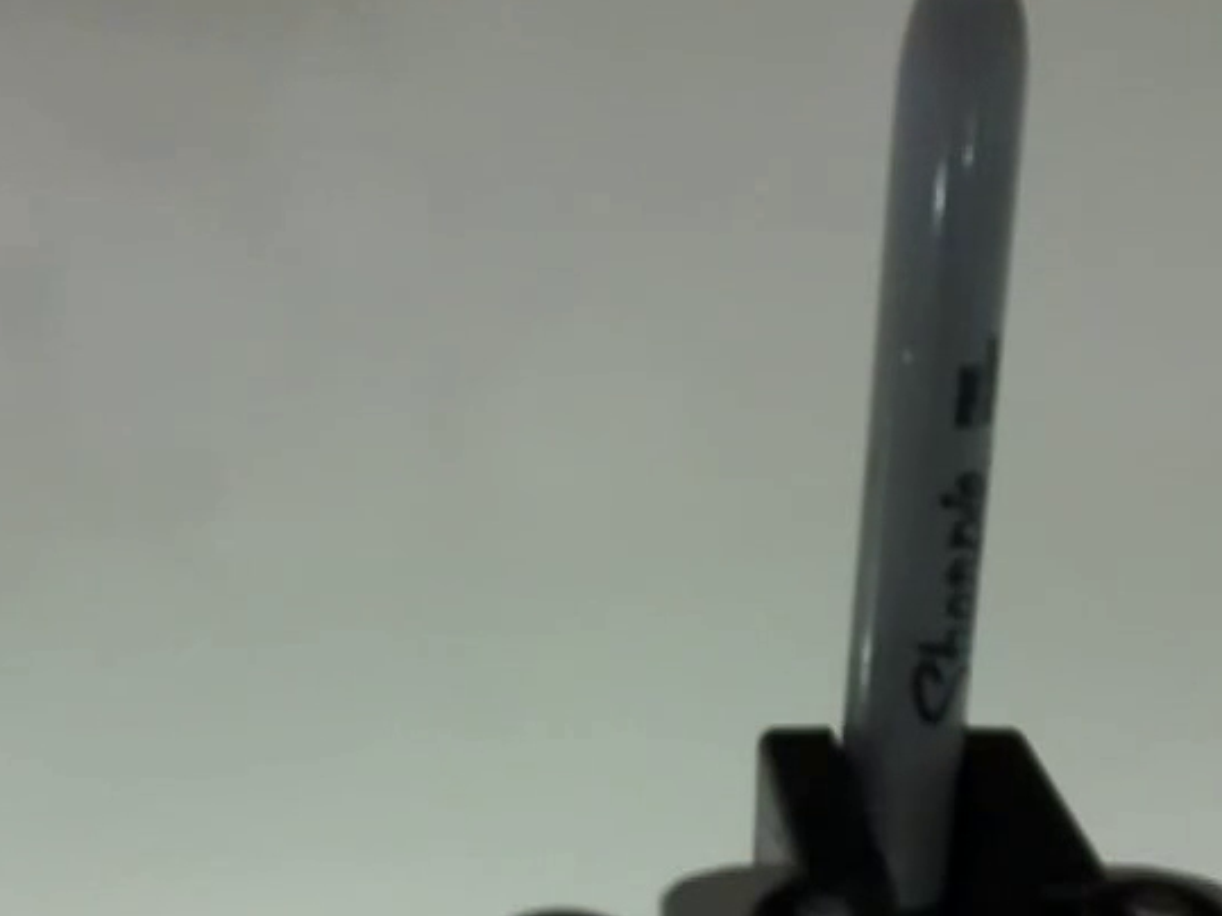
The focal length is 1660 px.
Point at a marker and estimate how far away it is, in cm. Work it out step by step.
Pixel: (942, 332)
Endpoints: (869, 426), (991, 438)
Size in the image = √((991 − 869)² + (438 − 426)²) = 123 px
Real size ≈ 1.1 cm
Distance from the camera = focal length × real size ÷ size in the image = 1660 × 1.1 ÷ 123 = 14.8 cm
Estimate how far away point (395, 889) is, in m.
1.114
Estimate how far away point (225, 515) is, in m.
1.035
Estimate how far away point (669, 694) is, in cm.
108.1
